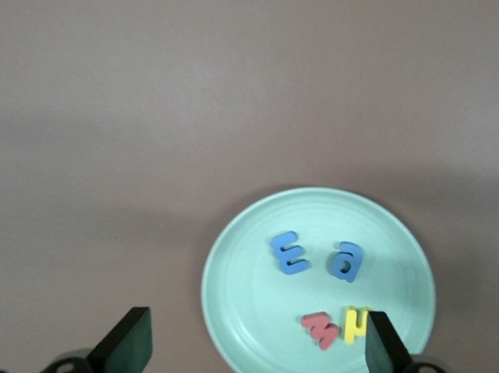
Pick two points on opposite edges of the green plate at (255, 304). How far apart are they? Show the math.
Physical span ≈ 20.0 cm
Edge pixels: (233, 368), (399, 221)
Span in the image = √((399 − 233)² + (368 − 221)²) = 222 px
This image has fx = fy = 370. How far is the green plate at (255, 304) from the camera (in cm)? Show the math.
Depth = focal length × physical span ÷ span in the image = 370 × 20.0 ÷ 222 = 33.3 cm
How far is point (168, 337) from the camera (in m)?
0.364
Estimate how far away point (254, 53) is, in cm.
31.6
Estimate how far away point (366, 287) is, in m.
0.333
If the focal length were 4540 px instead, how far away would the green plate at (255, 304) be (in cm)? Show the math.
Depth = focal length × physical span ÷ span in the image = 4540 × 20.0 ÷ 222 = 409.0 cm
